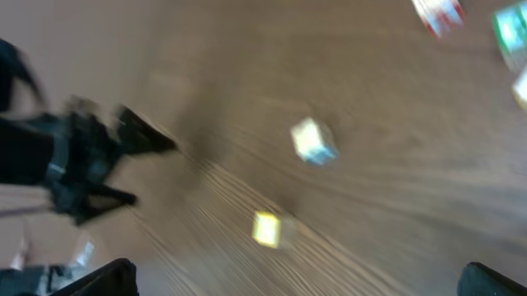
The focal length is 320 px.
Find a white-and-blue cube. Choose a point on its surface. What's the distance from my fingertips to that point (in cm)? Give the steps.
Where the fingertips would meet: pixel (304, 277), depth: about 9.5 cm
White-and-blue cube: pixel (315, 150), depth: about 32.1 cm
Forward = object depth - fingertip depth = 32.1 - 9.5 = 22.6 cm
Right of the fingertips: about 1.1 cm
Down from the fingertips: about -4.4 cm
Distance = sqrt(forward^2 + right^2 + down^2) = sqrt(22.6^2 + 1.1^2 + (-4.4)^2) = 23.1 cm
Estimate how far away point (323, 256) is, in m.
0.329
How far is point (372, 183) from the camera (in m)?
0.309
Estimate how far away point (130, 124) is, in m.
0.357
